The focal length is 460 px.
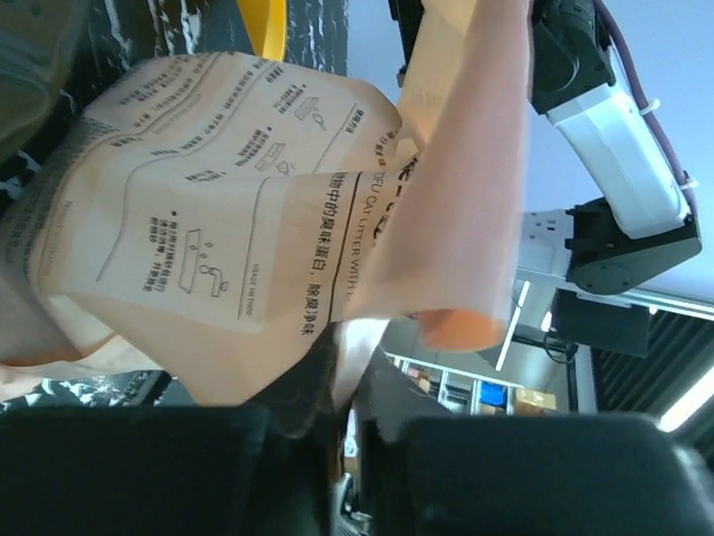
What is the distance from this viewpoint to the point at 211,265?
0.581ft

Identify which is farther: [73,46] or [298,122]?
[298,122]

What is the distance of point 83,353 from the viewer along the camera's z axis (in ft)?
0.652

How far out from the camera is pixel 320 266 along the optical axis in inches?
7.00

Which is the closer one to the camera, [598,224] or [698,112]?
[598,224]

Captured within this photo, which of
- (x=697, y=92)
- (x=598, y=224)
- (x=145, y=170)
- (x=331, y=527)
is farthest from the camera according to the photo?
(x=697, y=92)

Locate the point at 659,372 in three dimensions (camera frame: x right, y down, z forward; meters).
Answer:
(2.211, 0.763, 3.325)

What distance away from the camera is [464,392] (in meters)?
4.526

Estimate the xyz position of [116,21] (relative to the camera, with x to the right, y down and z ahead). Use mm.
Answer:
(-135, -138, 253)

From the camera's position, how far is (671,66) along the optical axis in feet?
2.149

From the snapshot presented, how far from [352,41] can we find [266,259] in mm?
681

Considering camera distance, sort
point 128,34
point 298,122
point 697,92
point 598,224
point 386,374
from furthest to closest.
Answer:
point 697,92, point 598,224, point 128,34, point 298,122, point 386,374

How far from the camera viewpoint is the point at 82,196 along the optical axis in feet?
0.593

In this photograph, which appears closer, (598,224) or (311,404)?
(311,404)

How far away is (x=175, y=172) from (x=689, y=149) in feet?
2.729

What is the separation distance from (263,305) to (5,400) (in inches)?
6.15

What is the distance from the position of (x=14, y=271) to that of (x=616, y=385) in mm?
4341

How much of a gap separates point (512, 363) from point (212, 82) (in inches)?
186.25

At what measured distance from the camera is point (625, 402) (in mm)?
3639

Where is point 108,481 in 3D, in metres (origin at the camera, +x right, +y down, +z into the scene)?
(-0.017, 0.014, 0.030)

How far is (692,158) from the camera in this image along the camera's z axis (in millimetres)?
743

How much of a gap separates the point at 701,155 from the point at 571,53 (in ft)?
1.910

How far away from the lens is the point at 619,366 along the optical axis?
3728 millimetres
